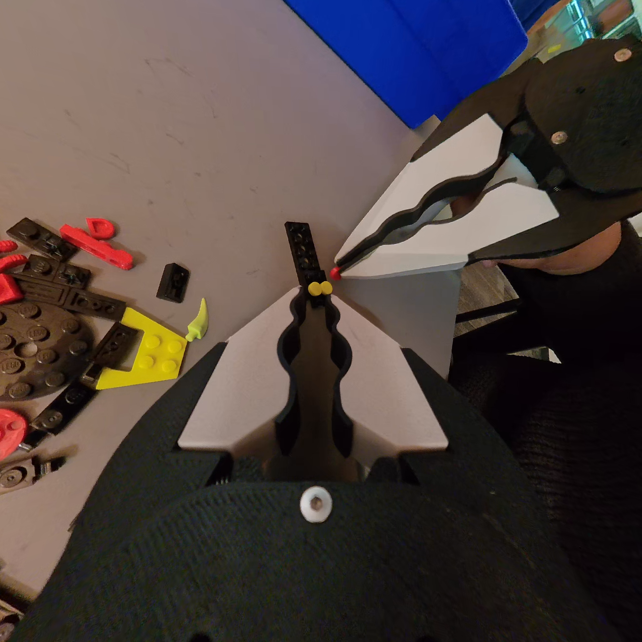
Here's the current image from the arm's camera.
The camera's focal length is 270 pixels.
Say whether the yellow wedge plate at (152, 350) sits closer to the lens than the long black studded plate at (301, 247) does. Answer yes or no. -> yes
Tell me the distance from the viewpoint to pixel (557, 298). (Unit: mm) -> 242 millimeters
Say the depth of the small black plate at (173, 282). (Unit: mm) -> 116 millimeters
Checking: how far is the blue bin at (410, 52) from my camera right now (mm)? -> 223 millimeters
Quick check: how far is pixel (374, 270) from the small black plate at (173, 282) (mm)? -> 98 millimeters
